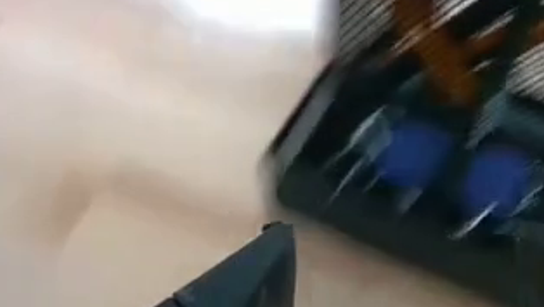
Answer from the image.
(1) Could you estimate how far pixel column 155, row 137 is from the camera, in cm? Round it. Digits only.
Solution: 27
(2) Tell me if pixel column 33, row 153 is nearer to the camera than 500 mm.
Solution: Yes
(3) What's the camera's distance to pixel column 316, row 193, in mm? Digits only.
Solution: 232
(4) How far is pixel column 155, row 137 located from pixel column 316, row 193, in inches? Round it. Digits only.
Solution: 3
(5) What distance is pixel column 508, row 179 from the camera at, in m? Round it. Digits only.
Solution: 0.21
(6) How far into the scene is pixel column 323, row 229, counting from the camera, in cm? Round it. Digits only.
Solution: 24
